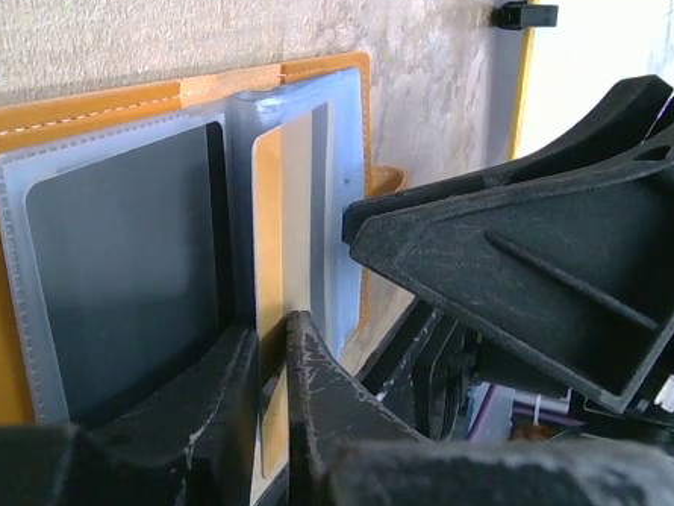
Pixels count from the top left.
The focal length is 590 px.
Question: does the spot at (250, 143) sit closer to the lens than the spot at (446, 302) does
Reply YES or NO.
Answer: YES

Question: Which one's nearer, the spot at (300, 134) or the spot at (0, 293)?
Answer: The spot at (0, 293)

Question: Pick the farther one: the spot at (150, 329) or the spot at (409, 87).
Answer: The spot at (409, 87)

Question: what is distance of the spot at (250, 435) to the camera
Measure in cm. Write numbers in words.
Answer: Eleven centimetres

